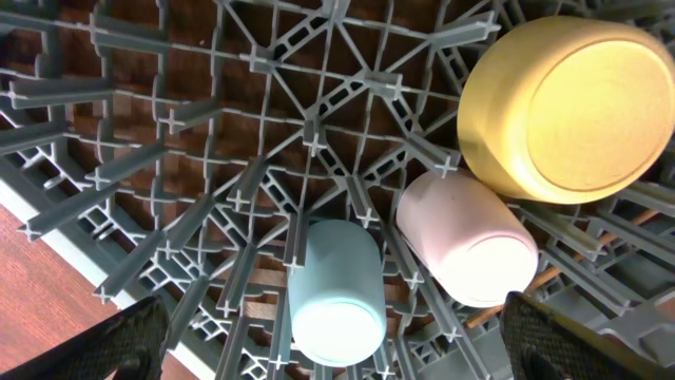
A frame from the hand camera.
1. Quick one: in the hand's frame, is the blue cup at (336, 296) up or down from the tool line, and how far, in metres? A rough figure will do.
0.07 metres down
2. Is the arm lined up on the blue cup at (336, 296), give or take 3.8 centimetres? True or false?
false
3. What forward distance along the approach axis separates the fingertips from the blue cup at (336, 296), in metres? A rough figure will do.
0.08 metres
